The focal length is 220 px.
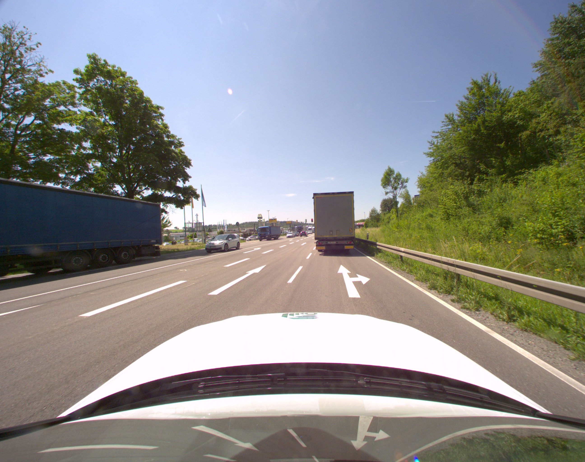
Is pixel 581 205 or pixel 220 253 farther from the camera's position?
pixel 220 253

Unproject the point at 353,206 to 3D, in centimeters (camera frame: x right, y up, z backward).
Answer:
(349, 140, -1346)

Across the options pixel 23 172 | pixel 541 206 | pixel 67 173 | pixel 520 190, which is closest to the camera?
pixel 541 206

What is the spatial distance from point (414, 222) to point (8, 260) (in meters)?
30.0

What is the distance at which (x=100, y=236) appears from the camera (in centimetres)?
1205

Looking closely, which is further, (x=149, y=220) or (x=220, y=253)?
(x=220, y=253)

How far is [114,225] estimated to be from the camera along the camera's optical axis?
12.9 meters

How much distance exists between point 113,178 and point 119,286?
22.0 meters

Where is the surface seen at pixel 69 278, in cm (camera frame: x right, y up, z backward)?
(-920, -197, -887)

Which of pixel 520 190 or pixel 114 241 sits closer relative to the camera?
pixel 114 241

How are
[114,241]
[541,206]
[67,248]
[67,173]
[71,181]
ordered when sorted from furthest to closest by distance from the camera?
[67,173] → [71,181] → [114,241] → [67,248] → [541,206]

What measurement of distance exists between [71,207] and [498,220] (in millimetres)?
20846

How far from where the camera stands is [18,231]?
28.9ft

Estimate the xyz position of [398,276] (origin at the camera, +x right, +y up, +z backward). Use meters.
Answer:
(3.27, -1.50, -7.05)

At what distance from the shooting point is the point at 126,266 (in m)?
12.2

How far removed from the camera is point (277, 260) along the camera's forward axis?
1195 centimetres

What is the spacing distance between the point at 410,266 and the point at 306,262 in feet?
15.2

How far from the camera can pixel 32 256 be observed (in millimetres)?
9674

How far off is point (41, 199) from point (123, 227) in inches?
160

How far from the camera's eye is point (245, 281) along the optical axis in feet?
22.8

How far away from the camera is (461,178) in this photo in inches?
1076

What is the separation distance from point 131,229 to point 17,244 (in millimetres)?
5254

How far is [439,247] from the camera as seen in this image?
12544mm
